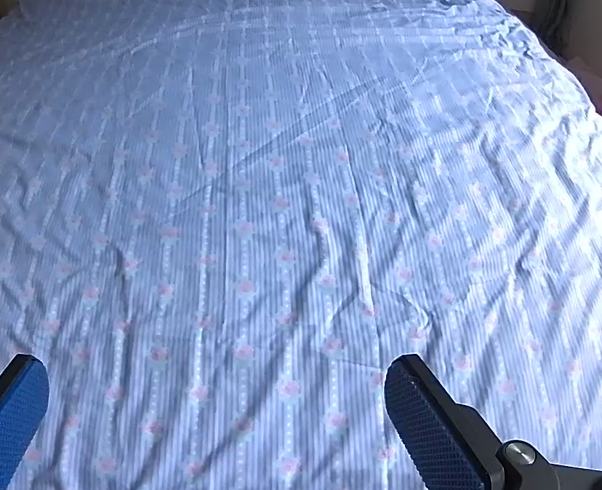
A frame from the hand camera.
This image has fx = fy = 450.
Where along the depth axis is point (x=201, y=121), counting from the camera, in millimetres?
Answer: 670
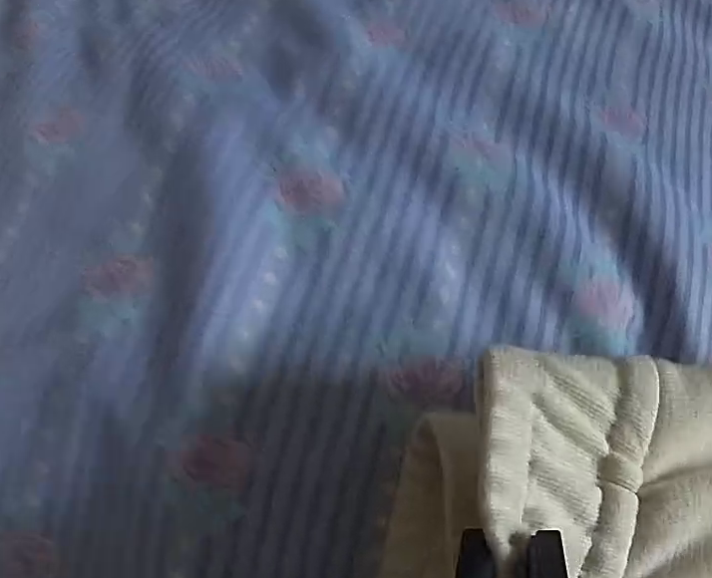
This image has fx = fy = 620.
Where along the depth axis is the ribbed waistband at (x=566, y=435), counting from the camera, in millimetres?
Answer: 143
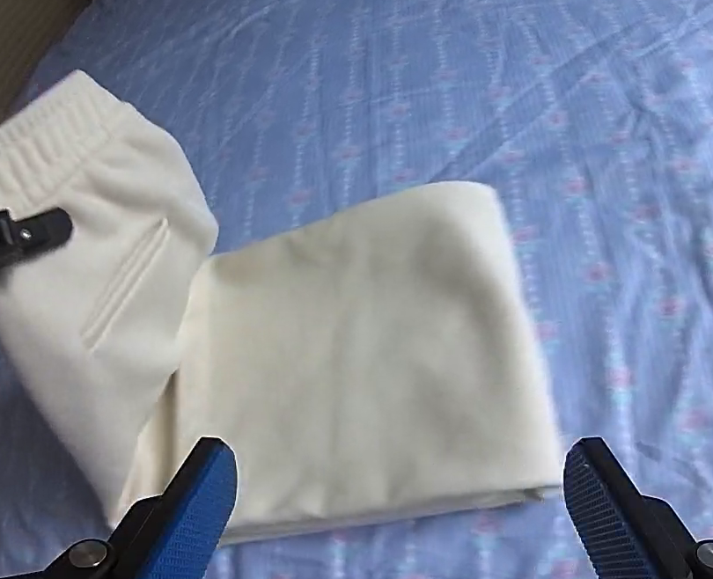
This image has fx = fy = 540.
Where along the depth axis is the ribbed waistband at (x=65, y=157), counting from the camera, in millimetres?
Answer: 273
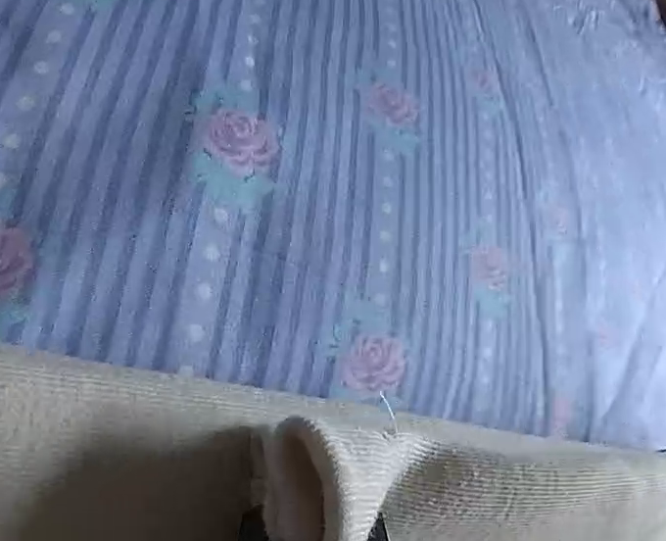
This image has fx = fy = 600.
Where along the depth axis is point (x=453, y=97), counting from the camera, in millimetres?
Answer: 229
